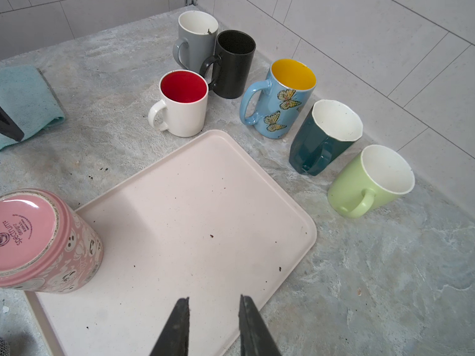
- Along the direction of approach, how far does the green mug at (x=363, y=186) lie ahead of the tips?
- About 21.6 cm along the axis.
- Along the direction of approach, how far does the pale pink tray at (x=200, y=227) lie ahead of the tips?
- About 21.5 cm along the axis.
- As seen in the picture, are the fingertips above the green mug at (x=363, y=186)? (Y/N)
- N.
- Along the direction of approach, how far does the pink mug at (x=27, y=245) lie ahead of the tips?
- About 8.8 cm along the axis.
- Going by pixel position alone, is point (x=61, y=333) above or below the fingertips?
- In the image, point (x=61, y=333) is below the fingertips.
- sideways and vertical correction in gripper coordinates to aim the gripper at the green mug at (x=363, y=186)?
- Move 22.5 cm right and 5.0 cm down.
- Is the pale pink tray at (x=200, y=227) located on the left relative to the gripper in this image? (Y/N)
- Y.
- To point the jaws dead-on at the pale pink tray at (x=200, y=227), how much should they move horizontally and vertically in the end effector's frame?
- Shift 1.8 cm left and 11.6 cm down.
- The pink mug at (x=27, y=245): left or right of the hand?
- Should be left.
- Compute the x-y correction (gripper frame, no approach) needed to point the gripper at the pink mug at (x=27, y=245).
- The gripper should go 16.5 cm left and 3.9 cm down.
